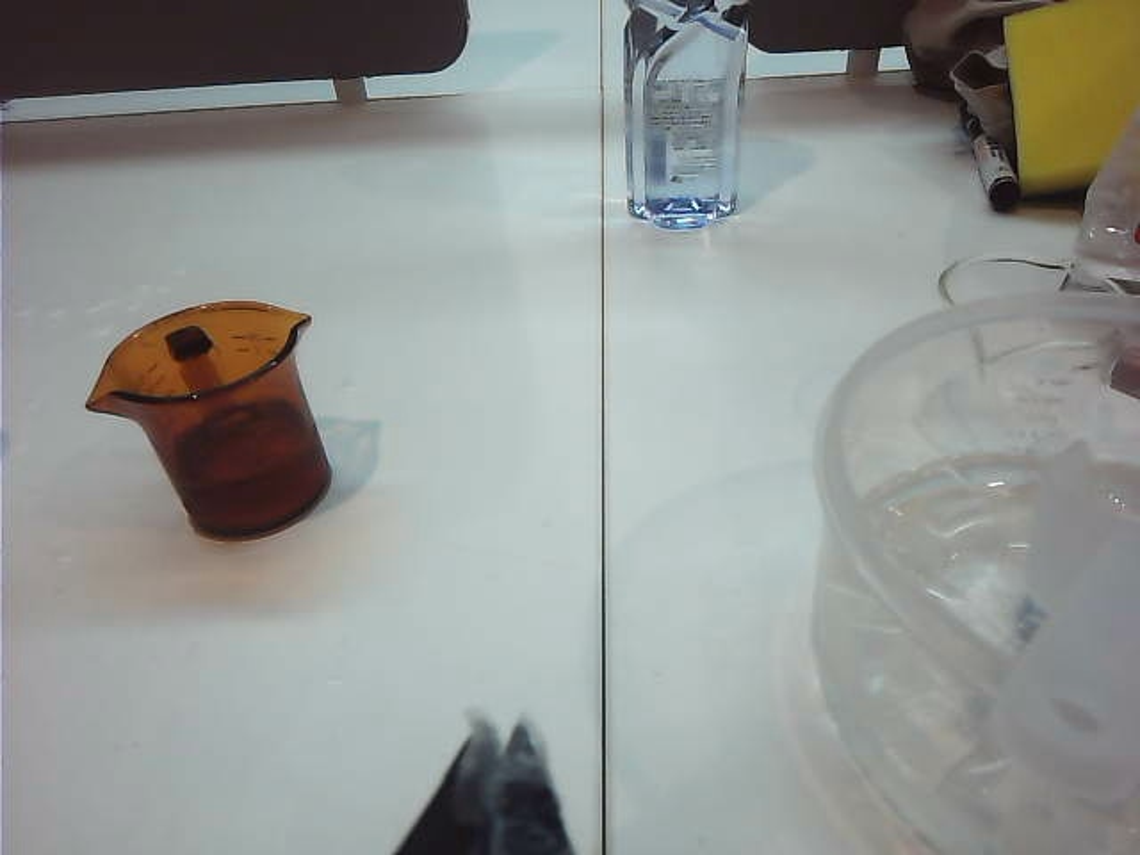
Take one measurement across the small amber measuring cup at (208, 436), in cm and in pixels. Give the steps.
True size ≈ 8.0 cm
Edges: (190, 307), (223, 540)
Apparent size = √((223 − 190)² + (540 − 307)²) = 235 px
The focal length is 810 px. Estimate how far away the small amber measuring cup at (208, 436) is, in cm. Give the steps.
Distance = focal length × true size / apparent size = 810 × 8.0 / 235 = 27.6 cm
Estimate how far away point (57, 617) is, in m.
0.26
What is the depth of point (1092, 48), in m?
0.42
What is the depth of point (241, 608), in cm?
25.5
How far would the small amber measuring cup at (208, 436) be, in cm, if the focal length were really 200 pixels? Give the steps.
Distance = focal length × true size / apparent size = 200 × 8.0 / 235 = 6.8 cm
